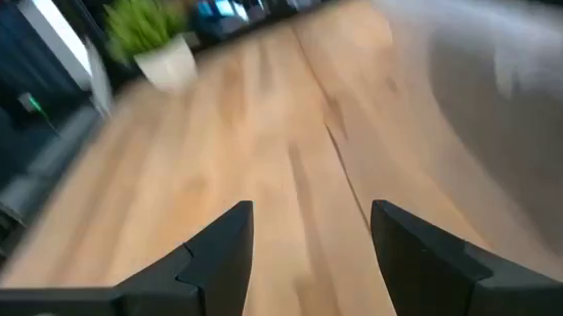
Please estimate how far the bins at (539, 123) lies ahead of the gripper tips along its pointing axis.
Around 15.8 cm.
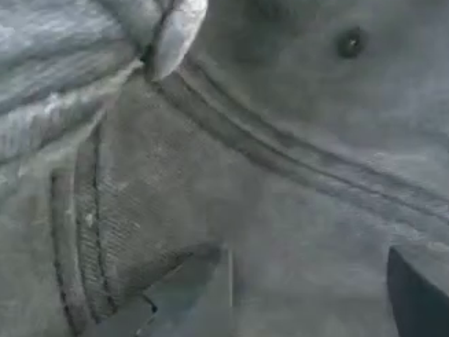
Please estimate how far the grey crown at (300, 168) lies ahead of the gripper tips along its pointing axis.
Around 2.8 cm.
